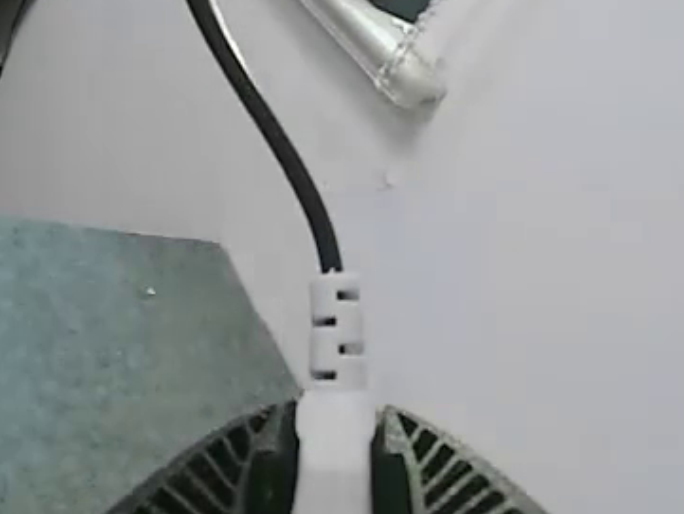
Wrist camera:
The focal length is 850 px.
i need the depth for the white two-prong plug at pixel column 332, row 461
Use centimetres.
About 12.0 centimetres
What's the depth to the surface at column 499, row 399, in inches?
About 23.2 inches
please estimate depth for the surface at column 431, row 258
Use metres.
About 0.648 metres
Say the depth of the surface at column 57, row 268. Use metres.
About 0.687 metres
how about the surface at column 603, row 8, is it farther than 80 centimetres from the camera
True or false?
False
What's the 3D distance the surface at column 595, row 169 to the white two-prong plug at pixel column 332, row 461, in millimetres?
About 468 millimetres
